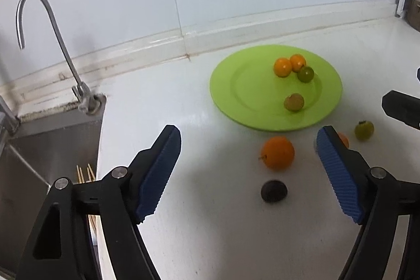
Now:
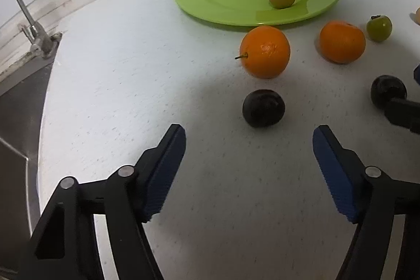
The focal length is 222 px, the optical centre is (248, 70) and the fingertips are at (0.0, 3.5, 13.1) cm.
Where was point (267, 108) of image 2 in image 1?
[276, 191]
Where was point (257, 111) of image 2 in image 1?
[269, 193]
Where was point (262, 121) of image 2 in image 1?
[271, 198]
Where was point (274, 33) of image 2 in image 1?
[285, 143]
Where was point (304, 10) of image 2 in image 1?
[310, 115]
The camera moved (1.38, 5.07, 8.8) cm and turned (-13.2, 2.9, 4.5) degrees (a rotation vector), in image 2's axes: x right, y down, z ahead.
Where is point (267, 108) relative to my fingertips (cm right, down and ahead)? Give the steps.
Match in image 1: (276, 191)
Lens distortion: too large to triangulate
Depth by eye ≈ 13.8 cm
Right of the camera = (x - centre x) × depth / focal length = (267 - 248) × 13.8 / 222 = 1.2 cm
Down from the camera = (y - centre y) × depth / focal length = (108 - 70) × 13.8 / 222 = 2.4 cm
From the fingertips = (right, down, depth) - fingertips = (1.2, 2.4, 13.8) - (0.0, 3.5, 13.1) = (1.2, -1.1, 0.7) cm
Between the fingers? maybe
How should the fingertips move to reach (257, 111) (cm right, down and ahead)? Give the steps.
Match in image 1: (269, 193)
Lens distortion: too large to triangulate
Depth by eye ≈ 13.7 cm
Right of the camera = (x - centre x) × depth / focal length = (257 - 248) × 13.7 / 222 = 0.6 cm
Down from the camera = (y - centre y) × depth / focal length = (111 - 70) × 13.7 / 222 = 2.5 cm
From the fingertips = (right, down, depth) - fingertips = (0.6, 2.5, 13.7) - (0.0, 3.5, 13.1) = (0.6, -1.0, 0.6) cm
Between the fingers? maybe
